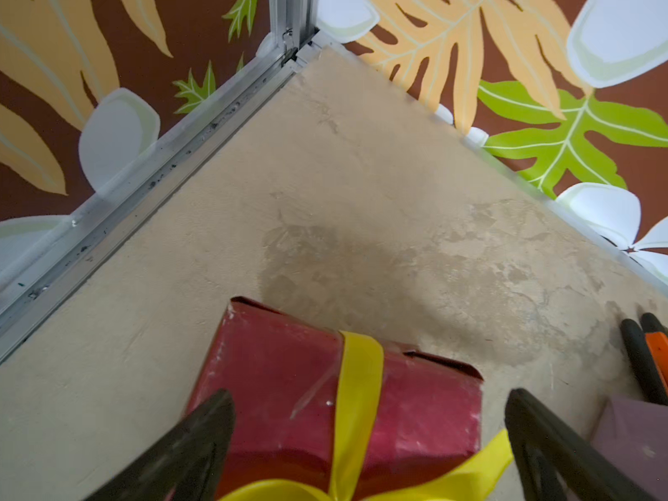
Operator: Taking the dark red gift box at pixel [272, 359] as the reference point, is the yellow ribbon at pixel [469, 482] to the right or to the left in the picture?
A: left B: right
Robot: B
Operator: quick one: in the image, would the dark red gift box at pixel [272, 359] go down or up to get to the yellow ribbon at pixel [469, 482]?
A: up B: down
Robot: B
